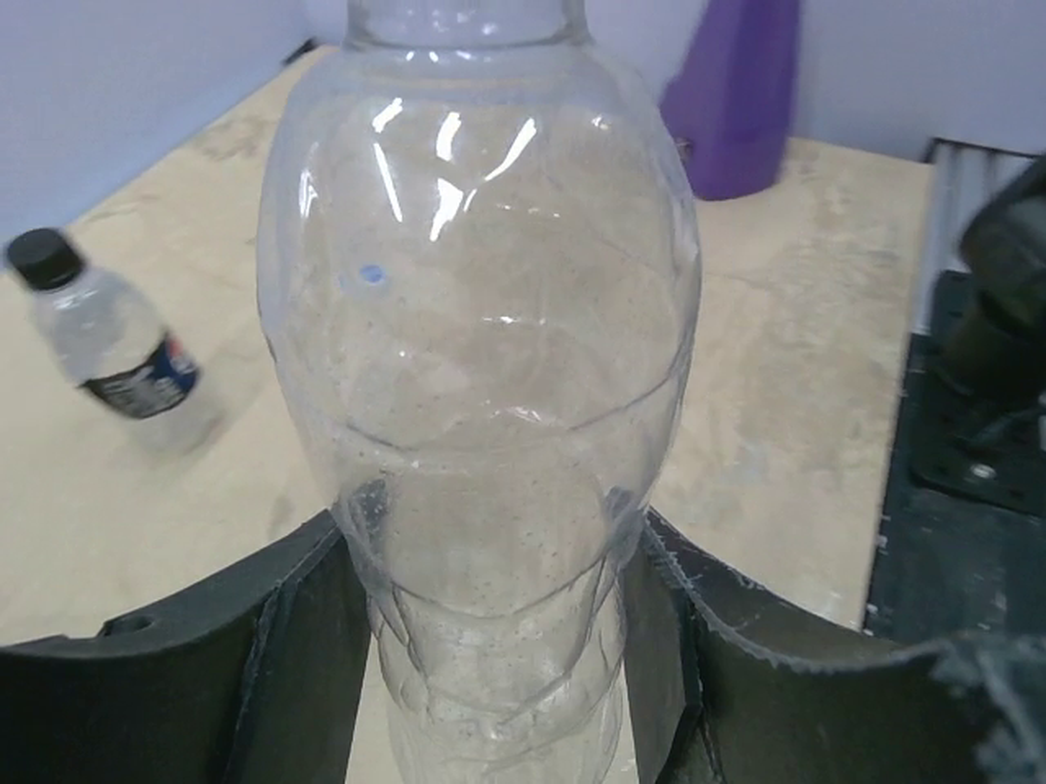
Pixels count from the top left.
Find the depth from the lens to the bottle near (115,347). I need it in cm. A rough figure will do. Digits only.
34
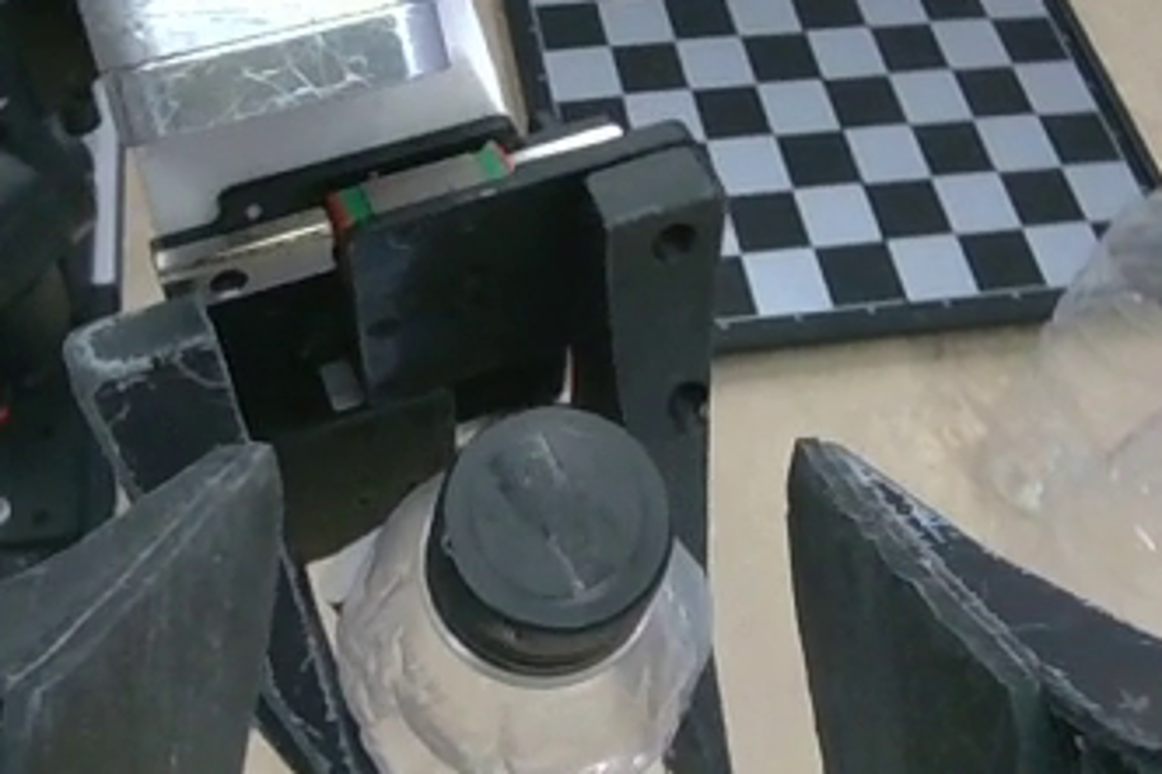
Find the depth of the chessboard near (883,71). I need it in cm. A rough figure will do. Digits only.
73
